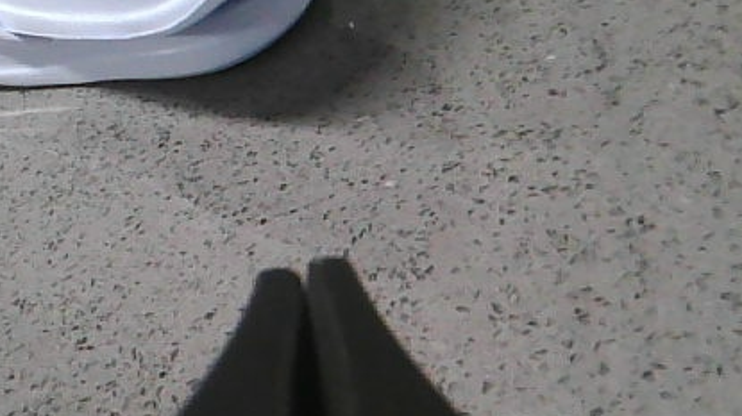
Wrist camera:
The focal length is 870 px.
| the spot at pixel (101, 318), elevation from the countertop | 0.000 meters. |
